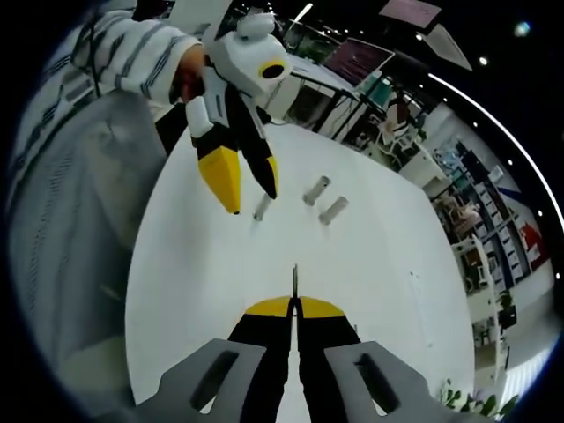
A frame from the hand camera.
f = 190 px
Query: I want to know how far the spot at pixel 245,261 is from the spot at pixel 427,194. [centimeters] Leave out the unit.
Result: 413.0
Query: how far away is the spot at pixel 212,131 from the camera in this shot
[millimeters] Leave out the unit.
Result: 115
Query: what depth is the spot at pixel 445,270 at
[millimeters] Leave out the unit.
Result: 544
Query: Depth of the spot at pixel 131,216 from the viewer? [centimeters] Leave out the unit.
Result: 20.4
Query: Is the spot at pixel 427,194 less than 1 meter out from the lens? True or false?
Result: false
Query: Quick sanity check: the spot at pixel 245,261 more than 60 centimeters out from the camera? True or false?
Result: false
